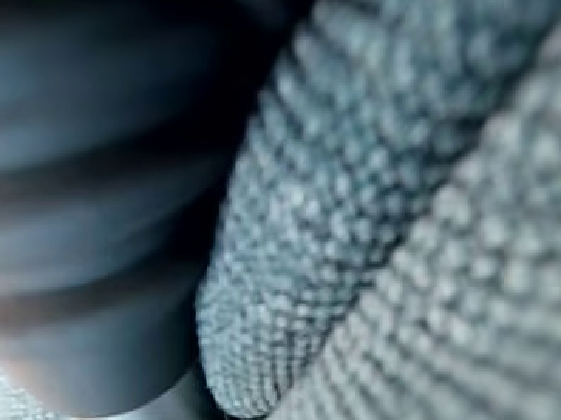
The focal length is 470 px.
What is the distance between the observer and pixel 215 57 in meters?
0.059

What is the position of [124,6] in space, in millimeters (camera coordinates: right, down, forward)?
(-16, -20, 51)

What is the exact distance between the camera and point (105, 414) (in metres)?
0.075

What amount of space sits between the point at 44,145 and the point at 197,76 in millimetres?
19

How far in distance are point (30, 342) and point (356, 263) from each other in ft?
0.158

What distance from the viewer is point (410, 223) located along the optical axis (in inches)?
2.13

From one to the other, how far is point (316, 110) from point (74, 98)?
26mm

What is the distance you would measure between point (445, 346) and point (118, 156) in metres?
0.043

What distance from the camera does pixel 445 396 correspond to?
0.149 feet

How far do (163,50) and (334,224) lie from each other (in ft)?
0.088

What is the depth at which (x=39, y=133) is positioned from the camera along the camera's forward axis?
0.175ft

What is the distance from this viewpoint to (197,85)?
0.060 meters

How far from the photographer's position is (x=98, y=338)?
0.069m

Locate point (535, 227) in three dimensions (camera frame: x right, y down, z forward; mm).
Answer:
(24, 2, 44)

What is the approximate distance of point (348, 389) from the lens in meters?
0.055

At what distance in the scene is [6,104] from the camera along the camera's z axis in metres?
0.051

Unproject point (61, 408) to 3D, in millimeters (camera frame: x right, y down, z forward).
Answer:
(-37, 34, 76)

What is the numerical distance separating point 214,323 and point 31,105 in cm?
3.7
